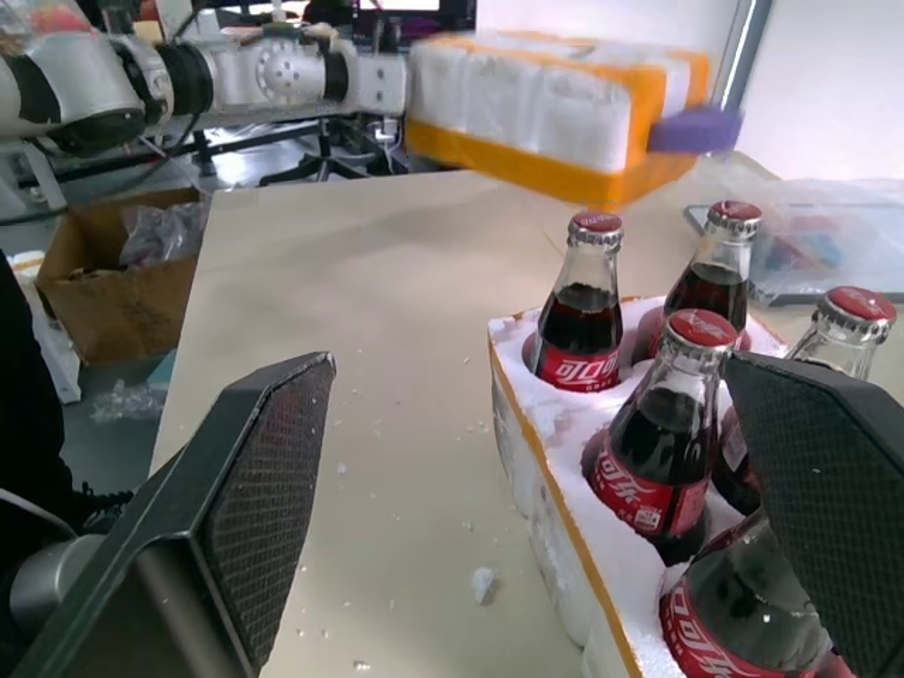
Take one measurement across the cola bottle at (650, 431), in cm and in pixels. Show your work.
Actual size ≈ 4.3 cm
Endpoints: (610, 425), (714, 442)
Apparent size = √((714 - 610)² + (442 - 425)²) = 105 px
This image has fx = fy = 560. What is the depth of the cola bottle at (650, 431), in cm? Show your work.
Depth = focal length × actual size / apparent size = 560 × 4.3 / 105 = 22.9 cm
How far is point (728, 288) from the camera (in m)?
0.32
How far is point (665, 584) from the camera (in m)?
0.23
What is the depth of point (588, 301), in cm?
29.6
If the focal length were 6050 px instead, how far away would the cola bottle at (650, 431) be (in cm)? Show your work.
Depth = focal length × actual size / apparent size = 6050 × 4.3 / 105 = 247.8 cm
